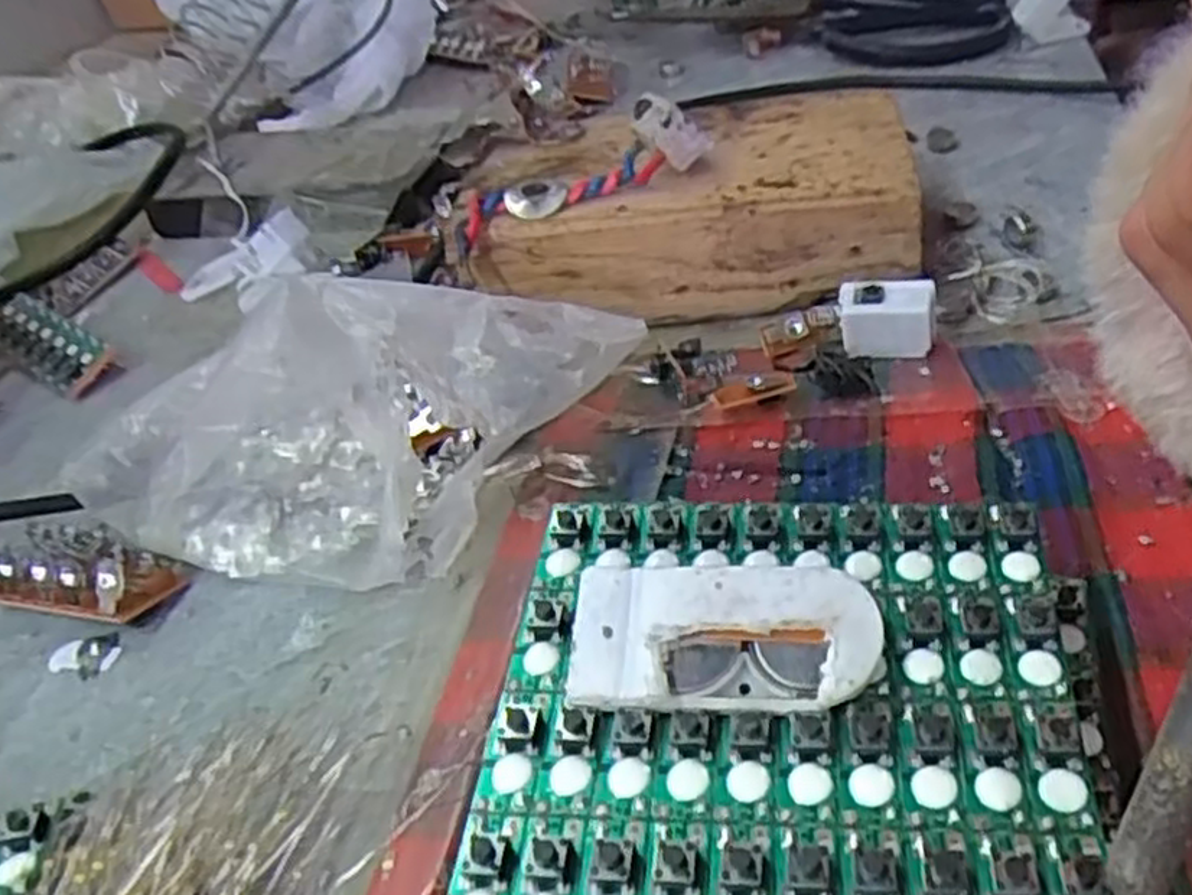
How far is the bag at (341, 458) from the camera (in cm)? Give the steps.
Edge pixels: (64, 484), (644, 325)
True size ≈ 15.0 cm
Apparent size = √((644 - 64)² + (484 - 325)²) = 601 px
Focal length ≈ 1000 px
Depth = focal length · true size / apparent size = 1000 · 15.0 / 601 = 25.0 cm
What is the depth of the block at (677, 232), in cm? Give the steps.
Edge pixels: (471, 247), (922, 204)
True size ≈ 15.1 cm
Apparent size = √((922 - 471)² + (247 - 204)²) = 453 px
Depth = focal length · true size / apparent size = 1000 · 15.1 / 453 = 33.3 cm
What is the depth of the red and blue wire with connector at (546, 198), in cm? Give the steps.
Edge pixels: (458, 227), (706, 131)
True size ≈ 8.1 cm
Apparent size = √((706 - 458)² + (227 - 131)²) = 266 px
Depth = focal length · true size / apparent size = 1000 · 8.1 / 266 = 30.5 cm
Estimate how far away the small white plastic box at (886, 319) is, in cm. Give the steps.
Edge pixels: (838, 317), (934, 317)
True size ≈ 2.8 cm
Apparent size = 934 - 838 = 96 px
Depth = focal length · true size / apparent size = 1000 · 2.8 / 96 = 29.2 cm
